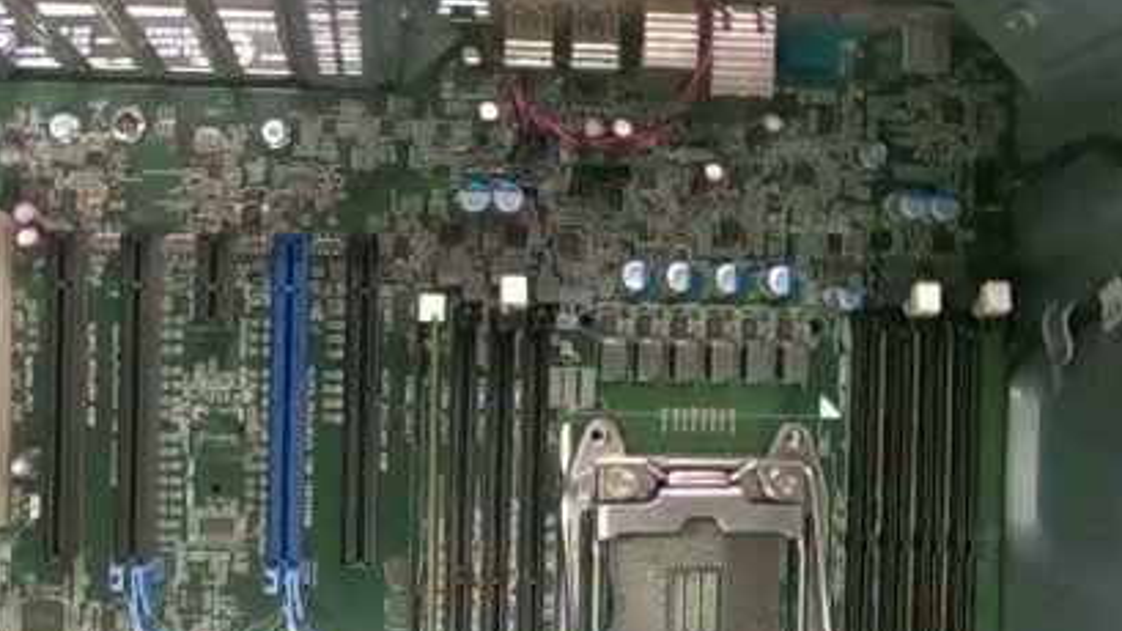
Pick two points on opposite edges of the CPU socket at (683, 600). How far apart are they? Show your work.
Real span ~ 7.6 cm
Edges: (563, 600), (827, 600)
Apparent span = 827 - 563 = 264 px
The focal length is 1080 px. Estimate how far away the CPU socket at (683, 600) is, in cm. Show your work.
Depth = focal length * real span / apparent span = 1080 * 7.6 / 264 = 31.1 cm
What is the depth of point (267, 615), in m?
0.302
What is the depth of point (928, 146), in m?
0.312
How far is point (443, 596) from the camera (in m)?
0.303
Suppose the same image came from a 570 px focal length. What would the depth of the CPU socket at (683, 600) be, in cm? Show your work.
Depth = focal length * real span / apparent span = 570 * 7.6 / 264 = 16.4 cm
